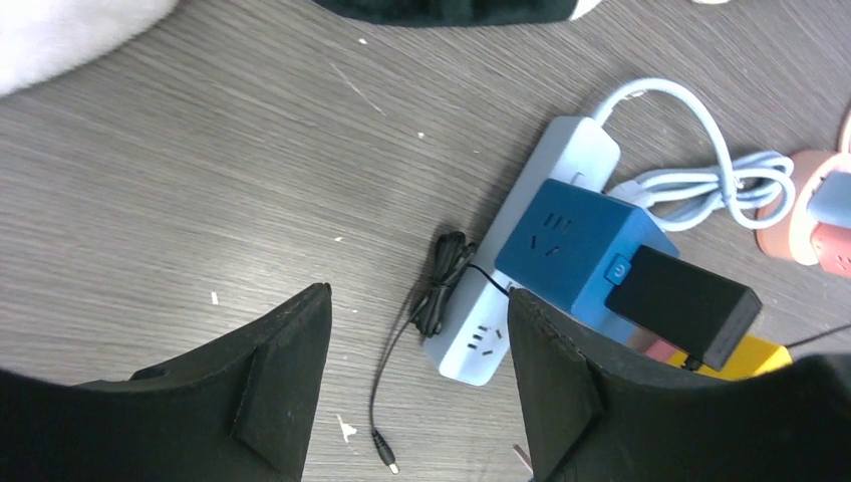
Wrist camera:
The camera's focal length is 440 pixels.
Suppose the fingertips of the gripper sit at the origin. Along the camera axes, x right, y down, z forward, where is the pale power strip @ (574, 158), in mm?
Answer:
(89, -68, 102)
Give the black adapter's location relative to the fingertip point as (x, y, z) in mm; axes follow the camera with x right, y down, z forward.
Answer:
(113, 8, 24)
